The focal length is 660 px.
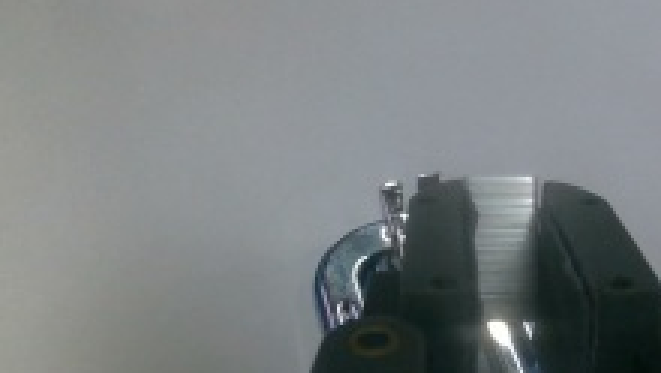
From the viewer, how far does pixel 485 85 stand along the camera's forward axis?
0.684 ft

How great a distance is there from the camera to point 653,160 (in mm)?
186

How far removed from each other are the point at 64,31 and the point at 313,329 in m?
0.14

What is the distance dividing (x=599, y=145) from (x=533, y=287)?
0.384ft

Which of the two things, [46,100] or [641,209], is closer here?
[641,209]

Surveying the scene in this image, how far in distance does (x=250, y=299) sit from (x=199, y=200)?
0.04 m

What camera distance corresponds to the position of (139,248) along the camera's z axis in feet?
0.65

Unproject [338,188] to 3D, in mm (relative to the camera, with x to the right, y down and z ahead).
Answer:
(3, 0, 198)

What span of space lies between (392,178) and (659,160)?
0.08 metres

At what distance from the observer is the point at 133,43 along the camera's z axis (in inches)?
9.35

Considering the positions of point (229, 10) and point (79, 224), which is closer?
point (79, 224)

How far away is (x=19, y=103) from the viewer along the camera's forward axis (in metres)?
0.23

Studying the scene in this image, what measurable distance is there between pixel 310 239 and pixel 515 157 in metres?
0.07

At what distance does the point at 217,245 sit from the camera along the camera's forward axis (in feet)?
0.64

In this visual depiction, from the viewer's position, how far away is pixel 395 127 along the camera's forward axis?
205mm

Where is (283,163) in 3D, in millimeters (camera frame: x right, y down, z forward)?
(-13, -7, 204)

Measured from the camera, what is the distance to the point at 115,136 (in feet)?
0.72

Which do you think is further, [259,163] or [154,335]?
[259,163]

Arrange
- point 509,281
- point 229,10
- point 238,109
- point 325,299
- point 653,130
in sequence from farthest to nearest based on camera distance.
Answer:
point 229,10 → point 238,109 → point 653,130 → point 325,299 → point 509,281

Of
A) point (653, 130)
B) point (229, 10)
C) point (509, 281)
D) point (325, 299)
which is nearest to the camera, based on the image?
point (509, 281)

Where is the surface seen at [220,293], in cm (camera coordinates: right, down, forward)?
(-2.9, 2.9, 18.6)

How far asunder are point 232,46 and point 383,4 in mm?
54

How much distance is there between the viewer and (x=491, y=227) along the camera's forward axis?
93 millimetres
